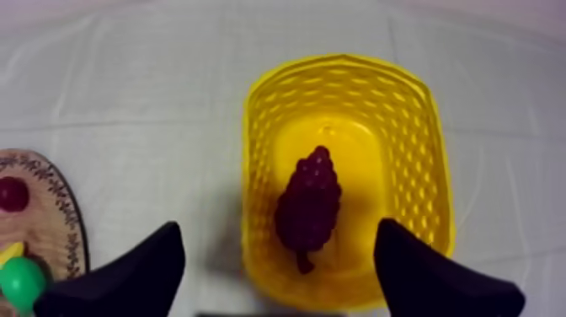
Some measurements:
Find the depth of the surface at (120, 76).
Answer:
The depth is 38.0 cm.
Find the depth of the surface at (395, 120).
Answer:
The depth is 33.1 cm.
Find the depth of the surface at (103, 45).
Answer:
The depth is 39.0 cm.
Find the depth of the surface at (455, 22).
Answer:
The depth is 43.4 cm.
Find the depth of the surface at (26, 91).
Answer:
The depth is 36.7 cm.
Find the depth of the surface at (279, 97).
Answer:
The depth is 31.2 cm.
